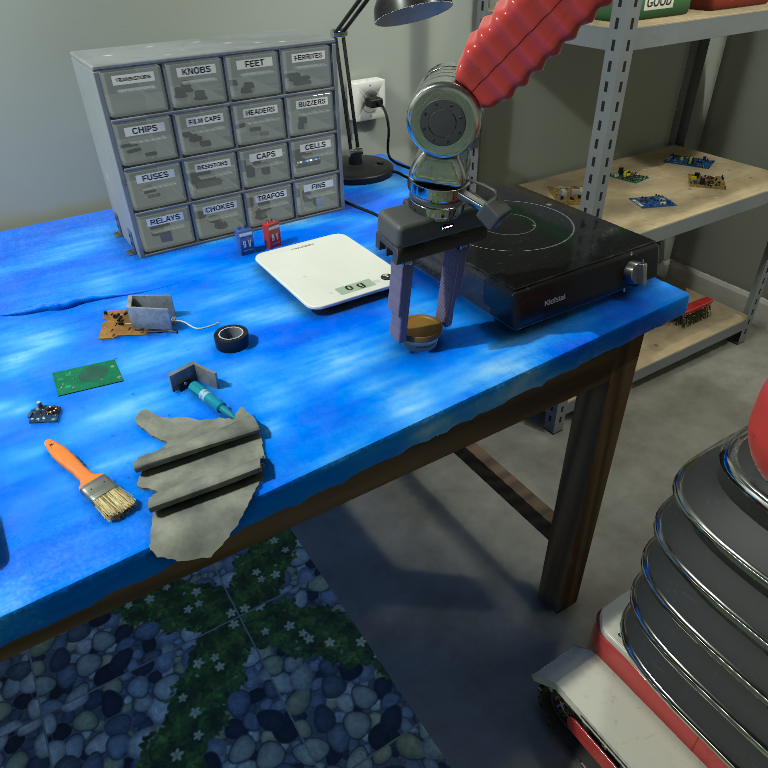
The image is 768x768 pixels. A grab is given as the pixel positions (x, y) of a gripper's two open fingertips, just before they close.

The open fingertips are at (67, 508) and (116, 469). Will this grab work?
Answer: Yes

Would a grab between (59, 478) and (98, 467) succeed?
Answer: Yes

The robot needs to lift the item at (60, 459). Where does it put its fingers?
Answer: [[66, 488], [100, 468]]

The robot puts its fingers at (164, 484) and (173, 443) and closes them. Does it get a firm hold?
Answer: Yes

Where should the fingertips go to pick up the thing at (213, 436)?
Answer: [[182, 437], [214, 469]]

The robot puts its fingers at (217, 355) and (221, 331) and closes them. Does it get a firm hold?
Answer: Yes

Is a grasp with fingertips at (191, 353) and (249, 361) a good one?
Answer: No

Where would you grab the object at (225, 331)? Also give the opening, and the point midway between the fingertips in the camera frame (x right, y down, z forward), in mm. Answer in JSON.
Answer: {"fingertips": [[207, 346], [257, 338]], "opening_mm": 67, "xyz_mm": [-204, -56, 872]}

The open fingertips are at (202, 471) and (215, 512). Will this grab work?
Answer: Yes

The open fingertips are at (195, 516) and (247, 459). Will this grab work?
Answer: Yes

